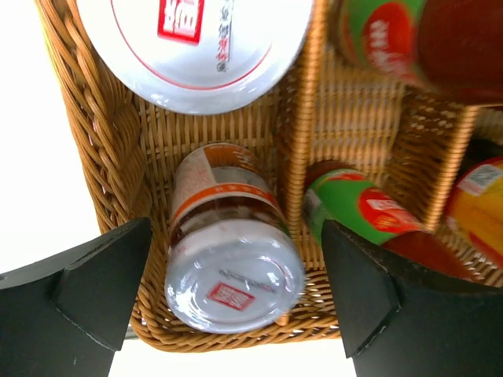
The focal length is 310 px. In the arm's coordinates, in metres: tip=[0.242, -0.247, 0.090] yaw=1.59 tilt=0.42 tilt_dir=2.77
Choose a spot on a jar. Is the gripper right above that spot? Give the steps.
Jar: at (234, 276)
Spot straight below the gripper: (234, 226)
Error right in the picture: about -0.003 m
Error up in the picture: about -0.005 m
Picture right, in the arm's axes = (cos(yaw), sin(yaw)) = (cos(1.59), sin(1.59)) = (-0.019, 1.000)
Picture up, in the arm's axes = (-sin(yaw), cos(yaw)) = (-1.000, -0.019)
Move = error right * picture right + error up * picture up = -0.003 * (-0.019, 1.000) + (-0.005) * (-1.000, -0.019) = (0.005, -0.003) m
Target = tip + move = (0.242, -0.247) + (0.005, -0.003) = (0.247, -0.250) m
Length of the move = sqrt(0.005^2 + (-0.003)^2) = 0.006 m
Lined up (within 0.02 m)? 0.006 < 0.02, so yes
